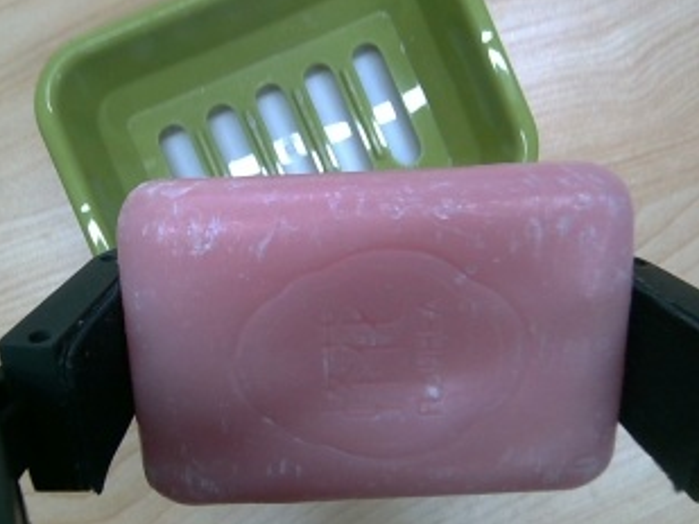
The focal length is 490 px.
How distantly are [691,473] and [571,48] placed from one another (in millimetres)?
150

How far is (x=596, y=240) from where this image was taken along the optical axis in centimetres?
7.4

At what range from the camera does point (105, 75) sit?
0.458 ft

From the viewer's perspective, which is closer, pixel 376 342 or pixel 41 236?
pixel 376 342

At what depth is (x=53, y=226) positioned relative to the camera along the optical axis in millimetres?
164

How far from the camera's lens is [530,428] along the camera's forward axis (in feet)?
0.259

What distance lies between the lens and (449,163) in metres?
0.167

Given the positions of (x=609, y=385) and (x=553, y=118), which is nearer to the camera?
(x=609, y=385)

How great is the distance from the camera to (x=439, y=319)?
2.91 inches

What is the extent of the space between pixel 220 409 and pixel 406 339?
0.100 ft

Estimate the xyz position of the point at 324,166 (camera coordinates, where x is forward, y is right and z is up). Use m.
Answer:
(0.165, -0.009, 0.032)

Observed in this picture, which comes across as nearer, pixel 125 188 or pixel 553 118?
pixel 125 188

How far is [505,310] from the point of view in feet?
0.245

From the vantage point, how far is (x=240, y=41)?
153mm

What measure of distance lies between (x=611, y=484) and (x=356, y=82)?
0.167 m

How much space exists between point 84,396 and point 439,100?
5.37 inches

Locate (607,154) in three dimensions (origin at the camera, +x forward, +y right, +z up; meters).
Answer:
(0.178, 0.090, 0.038)

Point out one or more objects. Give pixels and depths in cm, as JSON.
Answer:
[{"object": "pink soap", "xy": [376, 335], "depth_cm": 7.4}, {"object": "green soap dish", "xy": [98, 75], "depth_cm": 13.8}]
